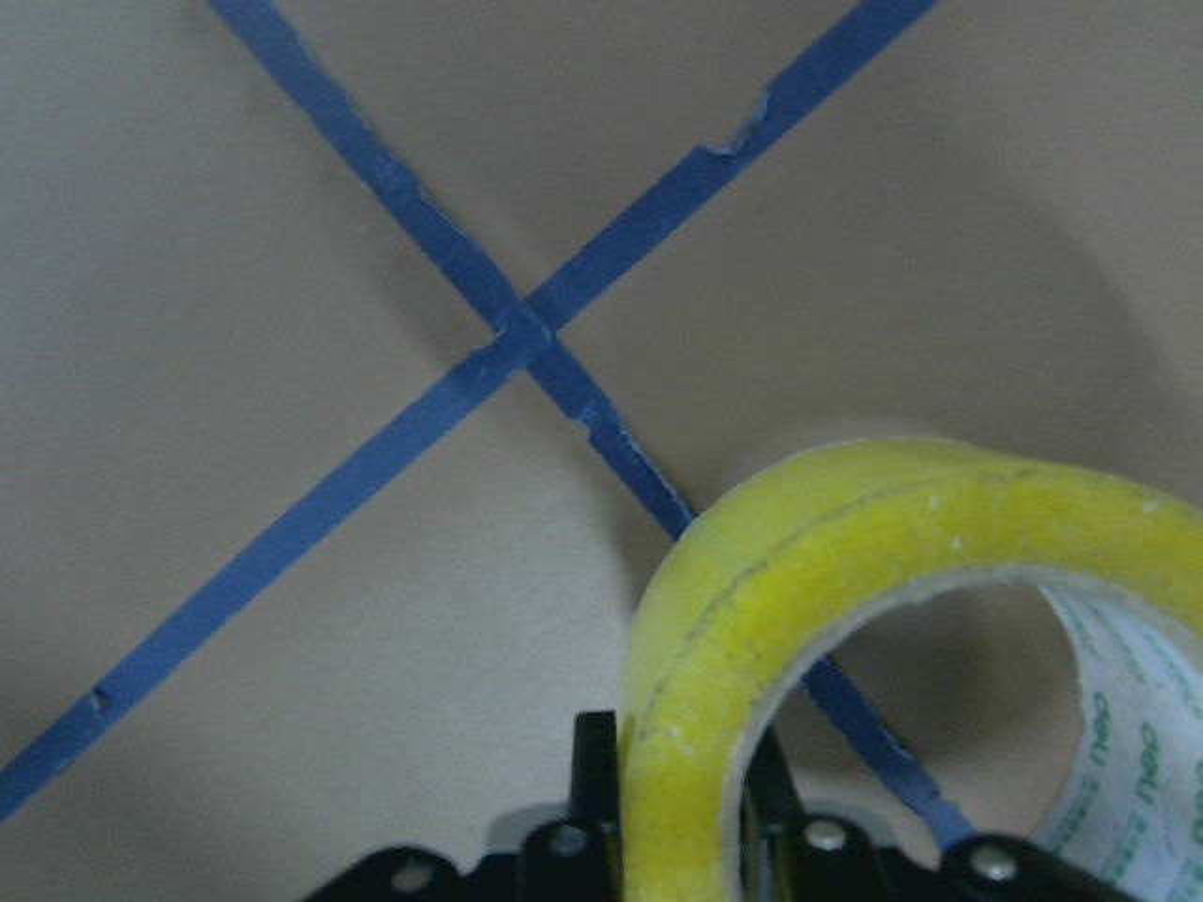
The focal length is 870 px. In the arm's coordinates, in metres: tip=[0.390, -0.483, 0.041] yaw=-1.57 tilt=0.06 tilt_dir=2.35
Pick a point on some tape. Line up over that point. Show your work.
Tape: pixel (846, 534)
Spot straight below the gripper: (669, 765)
Gap right in the picture: about 0.026 m
Gap up in the picture: about 0.049 m
Picture right, in the arm's axes = (cos(yaw), sin(yaw)) = (cos(-1.57), sin(-1.57)) = (0.001, -1.000)
Picture up, in the arm's axes = (-sin(yaw), cos(yaw)) = (1.000, 0.001)
Move = gap right * picture right + gap up * picture up = 0.026 * (0.001, -1.000) + 0.049 * (1.000, 0.001) = (0.049, -0.026) m
Target = tip + move = (0.390, -0.483) + (0.049, -0.026) = (0.439, -0.509) m
Distance to move = sqrt(0.049^2 + (-0.026)^2) = 0.055 m
Lined up to begin with (within 0.02 m)? 0.055 >= 0.02, so no
